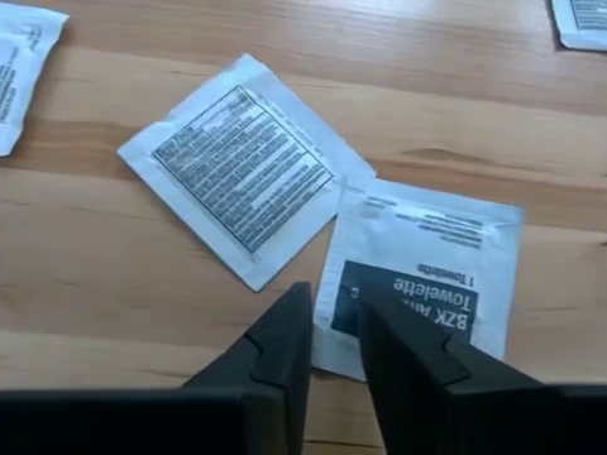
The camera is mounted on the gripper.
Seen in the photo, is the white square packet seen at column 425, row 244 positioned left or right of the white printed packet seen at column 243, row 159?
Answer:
right
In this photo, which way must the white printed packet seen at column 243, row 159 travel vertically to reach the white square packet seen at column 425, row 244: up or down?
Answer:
down
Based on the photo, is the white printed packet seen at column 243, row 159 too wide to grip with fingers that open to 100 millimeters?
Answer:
no
